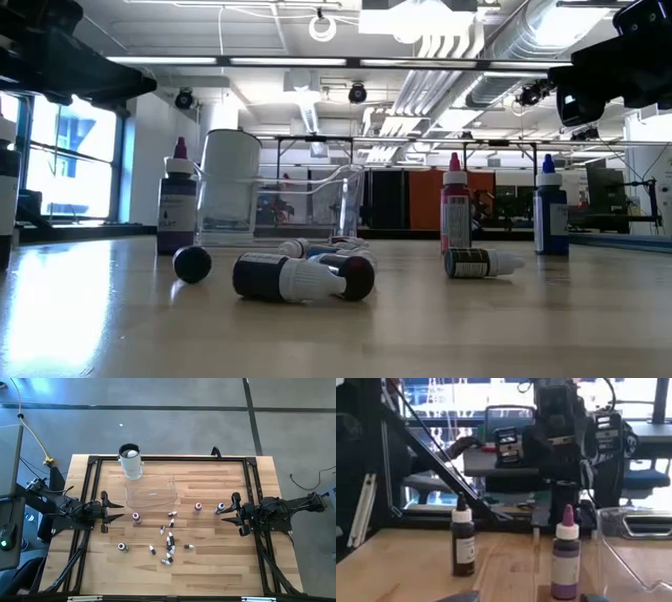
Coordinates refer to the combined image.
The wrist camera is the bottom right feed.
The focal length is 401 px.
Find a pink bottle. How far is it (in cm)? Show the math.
Pixel: (565, 565)
Opposite edges: (564, 600), (569, 505)
Span in the image = √((569 − 564)² + (600 − 505)²) = 95 px
Physical span ≈ 12.3 cm
Depth = focal length × physical span / span in the image = 401 × 12.3 / 95 = 51.9 cm
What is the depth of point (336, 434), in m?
0.96
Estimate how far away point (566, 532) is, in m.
0.49
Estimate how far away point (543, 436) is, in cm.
56.8
